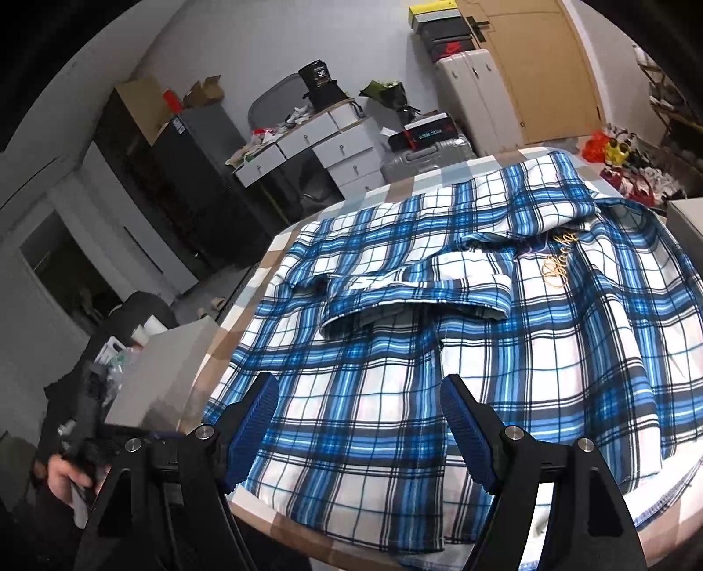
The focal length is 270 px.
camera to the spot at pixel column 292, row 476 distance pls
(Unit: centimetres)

19.1

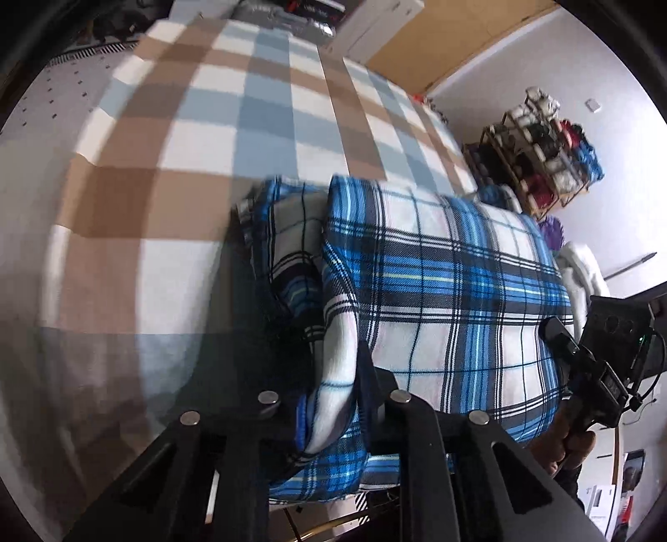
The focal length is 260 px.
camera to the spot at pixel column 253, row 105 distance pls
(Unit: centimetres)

21.5

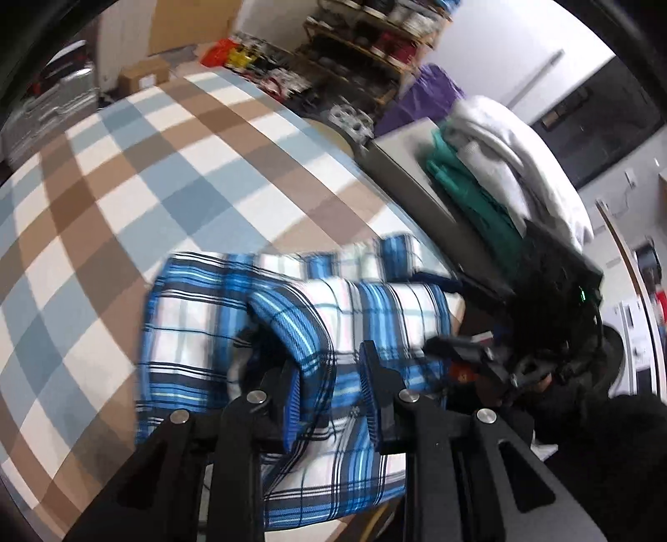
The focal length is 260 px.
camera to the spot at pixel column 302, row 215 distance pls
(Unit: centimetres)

31.0

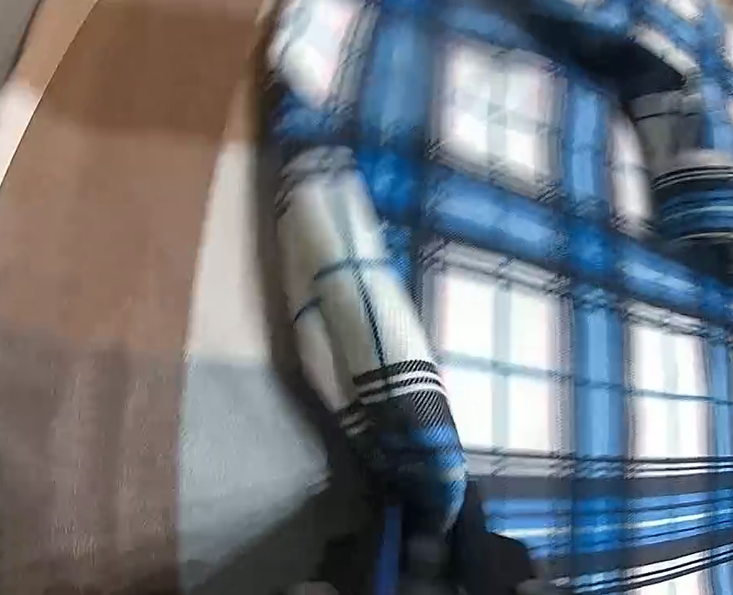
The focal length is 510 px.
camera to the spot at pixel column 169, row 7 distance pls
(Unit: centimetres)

15.7

